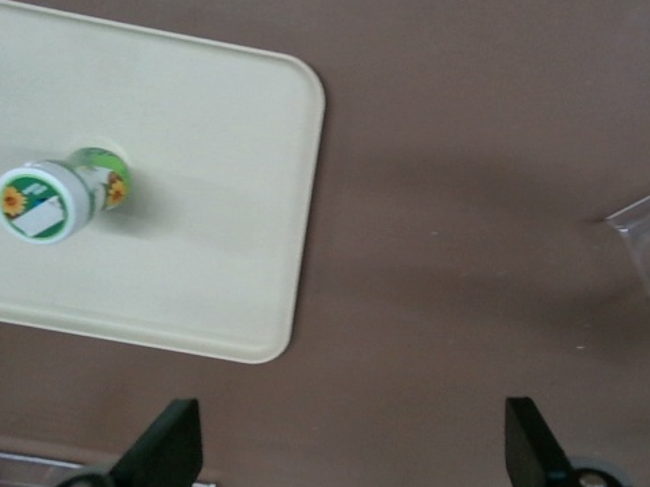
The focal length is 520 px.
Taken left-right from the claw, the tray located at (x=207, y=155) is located 13.6 cm to the left.
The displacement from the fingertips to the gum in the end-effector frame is 21.3 cm to the left, 4.5 cm up and 19.1 cm forward.
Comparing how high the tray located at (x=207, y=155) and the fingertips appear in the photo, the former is higher.
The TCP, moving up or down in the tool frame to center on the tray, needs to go 7.3 cm up.
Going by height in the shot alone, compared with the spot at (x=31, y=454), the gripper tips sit higher.
